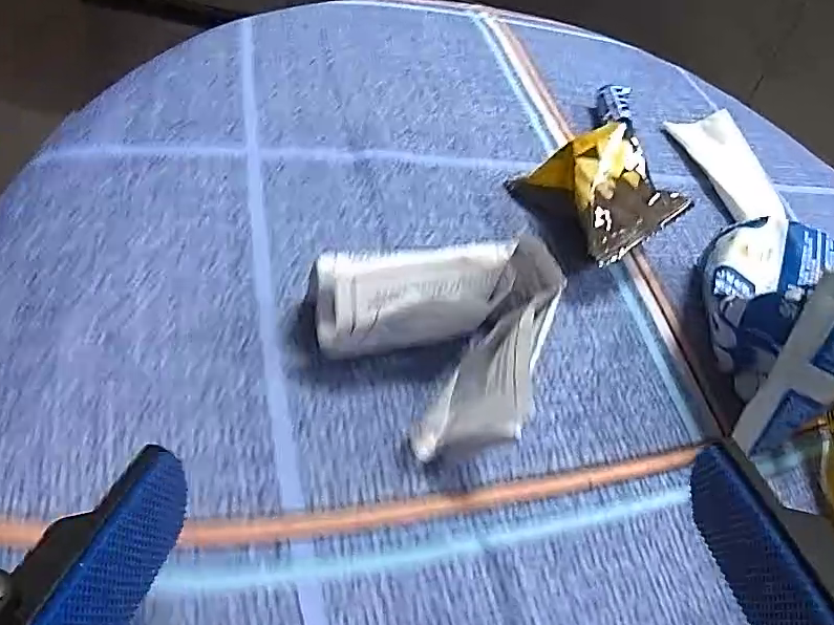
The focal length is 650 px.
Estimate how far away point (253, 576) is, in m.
0.152
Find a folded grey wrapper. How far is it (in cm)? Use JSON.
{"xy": [420, 298], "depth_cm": 18.8}
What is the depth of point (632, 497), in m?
0.202
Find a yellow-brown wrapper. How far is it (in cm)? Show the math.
Location: (598, 193)
Endpoints: (565, 145), (635, 245)
Apparent size = √((635 - 565)² + (245 - 145)²) = 122 px
Real size ≈ 5.1 cm
Depth = focal length · real size / apparent size = 650 · 5.1 / 122 = 27.2 cm
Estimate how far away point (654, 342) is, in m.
0.252
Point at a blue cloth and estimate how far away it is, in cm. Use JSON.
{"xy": [126, 329], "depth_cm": 18.6}
